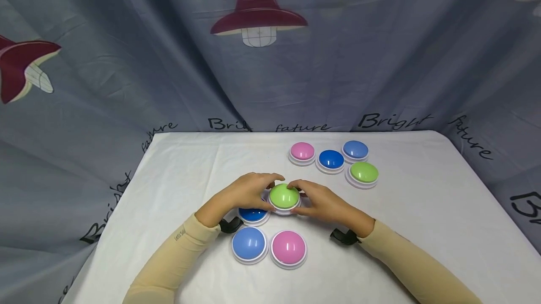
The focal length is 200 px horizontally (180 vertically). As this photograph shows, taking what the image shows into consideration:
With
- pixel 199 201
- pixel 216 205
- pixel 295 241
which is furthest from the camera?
pixel 199 201

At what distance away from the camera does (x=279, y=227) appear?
48.2 centimetres

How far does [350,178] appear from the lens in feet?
1.849

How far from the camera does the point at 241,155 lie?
0.650 m

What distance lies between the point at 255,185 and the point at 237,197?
0.047 meters

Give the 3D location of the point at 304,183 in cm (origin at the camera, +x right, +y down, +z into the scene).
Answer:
(9.1, 7.9, 45.8)

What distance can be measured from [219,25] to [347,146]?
1.606ft

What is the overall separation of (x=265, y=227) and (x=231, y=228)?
0.084 metres

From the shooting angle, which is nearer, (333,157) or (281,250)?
(281,250)

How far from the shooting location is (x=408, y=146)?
0.634 metres

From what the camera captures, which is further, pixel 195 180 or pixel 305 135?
pixel 305 135

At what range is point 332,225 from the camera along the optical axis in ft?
1.493

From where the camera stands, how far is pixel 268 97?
590mm

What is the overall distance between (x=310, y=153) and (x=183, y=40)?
18.37 inches

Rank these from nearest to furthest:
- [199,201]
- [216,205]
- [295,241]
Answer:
[216,205] < [295,241] < [199,201]

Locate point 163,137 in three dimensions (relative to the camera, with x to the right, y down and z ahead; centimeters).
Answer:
(-36.5, -5.7, 72.2)

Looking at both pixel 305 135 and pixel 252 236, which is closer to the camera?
pixel 252 236

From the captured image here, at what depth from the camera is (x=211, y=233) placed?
40.8cm

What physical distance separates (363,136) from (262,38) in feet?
1.536

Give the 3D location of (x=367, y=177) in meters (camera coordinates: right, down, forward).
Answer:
(0.286, 0.079, 0.555)

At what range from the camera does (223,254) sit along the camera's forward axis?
0.465 metres

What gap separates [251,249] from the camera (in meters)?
0.450

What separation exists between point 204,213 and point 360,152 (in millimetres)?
480
